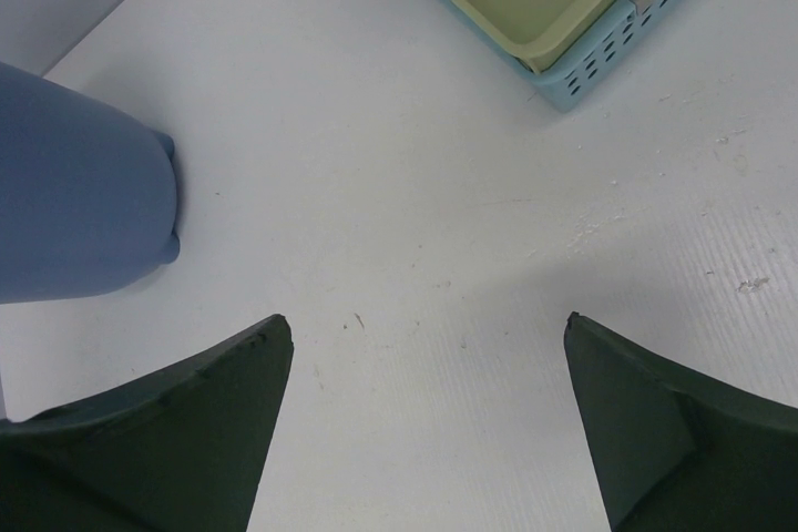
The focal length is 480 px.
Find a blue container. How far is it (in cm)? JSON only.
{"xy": [61, 187], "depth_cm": 38.6}
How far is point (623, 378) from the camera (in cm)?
10.6
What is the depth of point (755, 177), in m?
0.310
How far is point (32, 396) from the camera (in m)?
0.630
